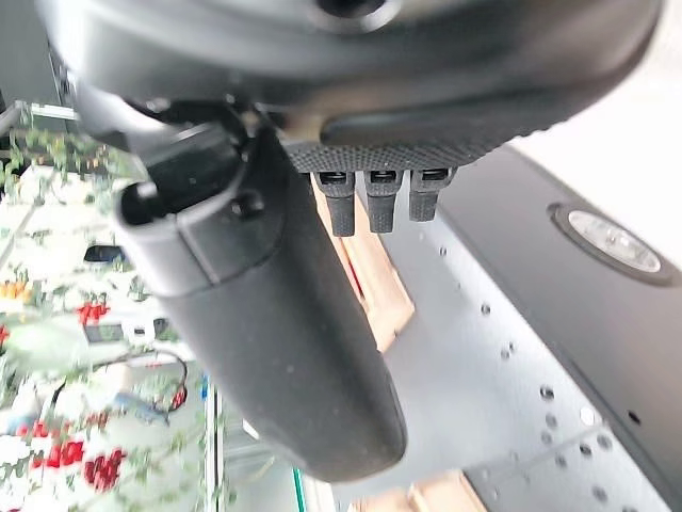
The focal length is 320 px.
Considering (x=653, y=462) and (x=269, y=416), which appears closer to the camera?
(x=269, y=416)

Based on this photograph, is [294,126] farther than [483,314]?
No

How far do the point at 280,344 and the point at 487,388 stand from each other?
0.331 m

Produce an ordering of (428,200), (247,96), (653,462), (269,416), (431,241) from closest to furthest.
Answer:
(247,96), (269,416), (428,200), (653,462), (431,241)

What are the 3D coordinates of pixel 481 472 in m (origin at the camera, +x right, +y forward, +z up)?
(0.152, 0.338, -0.218)

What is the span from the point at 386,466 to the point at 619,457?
25.1 cm

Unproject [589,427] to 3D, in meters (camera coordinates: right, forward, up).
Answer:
(0.199, 0.250, -0.127)

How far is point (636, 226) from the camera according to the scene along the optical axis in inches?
21.24

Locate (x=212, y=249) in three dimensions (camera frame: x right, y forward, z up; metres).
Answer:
(-0.021, 0.053, 0.003)

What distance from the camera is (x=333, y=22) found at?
4.1cm

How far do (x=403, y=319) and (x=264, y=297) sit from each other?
410 millimetres

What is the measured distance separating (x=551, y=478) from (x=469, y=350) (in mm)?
125

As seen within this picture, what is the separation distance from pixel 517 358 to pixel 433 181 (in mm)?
252

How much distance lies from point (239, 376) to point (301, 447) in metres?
0.031

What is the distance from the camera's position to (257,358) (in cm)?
6.6

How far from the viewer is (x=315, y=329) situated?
0.223ft

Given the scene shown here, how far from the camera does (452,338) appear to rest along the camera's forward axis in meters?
0.375

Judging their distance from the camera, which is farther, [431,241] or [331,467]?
[431,241]

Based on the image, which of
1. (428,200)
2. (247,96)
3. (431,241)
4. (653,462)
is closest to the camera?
(247,96)

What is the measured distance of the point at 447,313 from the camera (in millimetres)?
383

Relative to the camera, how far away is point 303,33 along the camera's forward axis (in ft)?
0.133

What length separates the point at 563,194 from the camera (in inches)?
25.27

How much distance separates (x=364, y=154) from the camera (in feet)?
0.242
